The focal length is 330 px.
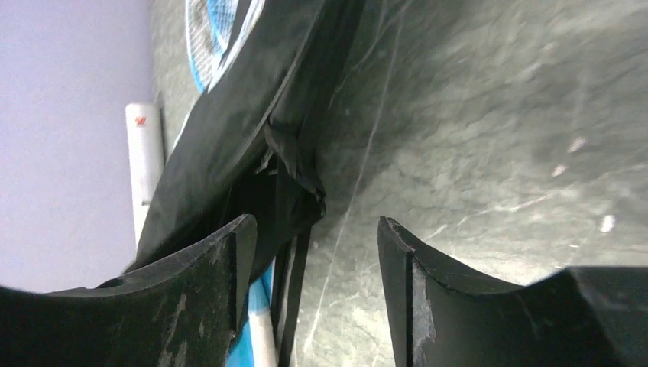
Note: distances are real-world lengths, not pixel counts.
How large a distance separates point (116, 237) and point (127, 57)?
0.417m

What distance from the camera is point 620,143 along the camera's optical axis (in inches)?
5.84

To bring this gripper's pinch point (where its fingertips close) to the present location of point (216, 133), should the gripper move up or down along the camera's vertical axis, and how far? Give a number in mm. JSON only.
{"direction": "up", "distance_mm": 47}

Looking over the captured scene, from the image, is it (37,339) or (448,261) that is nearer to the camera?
(37,339)

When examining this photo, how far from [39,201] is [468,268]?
864 millimetres

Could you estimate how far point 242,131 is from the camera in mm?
186

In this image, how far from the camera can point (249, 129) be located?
0.185 metres

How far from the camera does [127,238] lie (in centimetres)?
78.1

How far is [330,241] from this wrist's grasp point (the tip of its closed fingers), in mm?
162

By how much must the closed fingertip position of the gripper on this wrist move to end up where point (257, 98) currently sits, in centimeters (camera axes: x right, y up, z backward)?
(-3.4, 6.4, -2.9)

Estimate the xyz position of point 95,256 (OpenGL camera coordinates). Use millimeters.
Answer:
(-531, -168, -741)

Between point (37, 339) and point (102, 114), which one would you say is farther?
point (102, 114)

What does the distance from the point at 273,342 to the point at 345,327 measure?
0.399 feet

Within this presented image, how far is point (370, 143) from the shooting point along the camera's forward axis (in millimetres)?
264

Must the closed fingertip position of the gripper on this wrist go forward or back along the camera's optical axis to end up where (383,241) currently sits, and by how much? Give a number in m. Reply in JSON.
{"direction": "back", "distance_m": 0.026}

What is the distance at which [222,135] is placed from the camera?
7.50 inches

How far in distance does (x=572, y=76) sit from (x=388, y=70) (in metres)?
0.118

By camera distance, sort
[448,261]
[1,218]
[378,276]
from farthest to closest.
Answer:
[1,218] > [378,276] > [448,261]

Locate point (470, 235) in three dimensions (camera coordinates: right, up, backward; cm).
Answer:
(8.7, -3.3, -20.4)

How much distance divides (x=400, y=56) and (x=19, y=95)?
78.2cm

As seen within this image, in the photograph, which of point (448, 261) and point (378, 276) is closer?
point (448, 261)

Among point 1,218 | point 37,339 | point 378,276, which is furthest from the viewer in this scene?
point 1,218

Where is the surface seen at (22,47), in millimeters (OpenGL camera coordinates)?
(-604, 265, -645)

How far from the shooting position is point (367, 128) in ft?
0.869

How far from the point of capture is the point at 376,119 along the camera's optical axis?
0.846ft

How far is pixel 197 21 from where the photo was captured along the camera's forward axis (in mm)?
461

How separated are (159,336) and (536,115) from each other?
0.190 m
